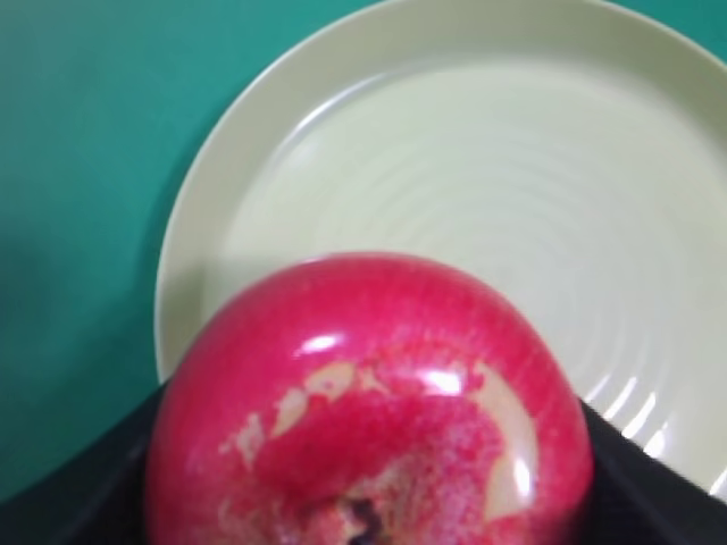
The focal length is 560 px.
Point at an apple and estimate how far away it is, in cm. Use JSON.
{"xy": [369, 400], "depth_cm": 7.6}
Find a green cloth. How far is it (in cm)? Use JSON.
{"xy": [115, 87], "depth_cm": 17.5}
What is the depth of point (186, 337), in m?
0.146
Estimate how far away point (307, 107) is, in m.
0.162
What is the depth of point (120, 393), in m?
0.155
